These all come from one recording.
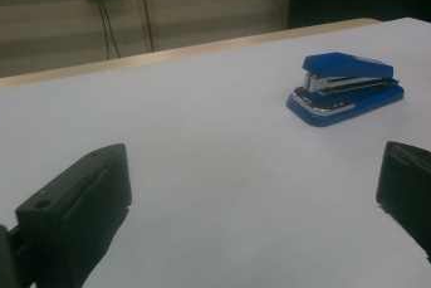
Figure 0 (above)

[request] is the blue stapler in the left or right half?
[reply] right
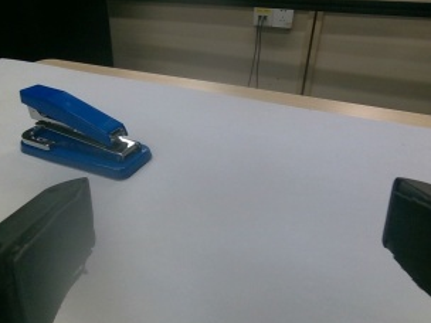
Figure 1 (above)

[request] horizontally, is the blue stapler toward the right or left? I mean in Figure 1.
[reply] left
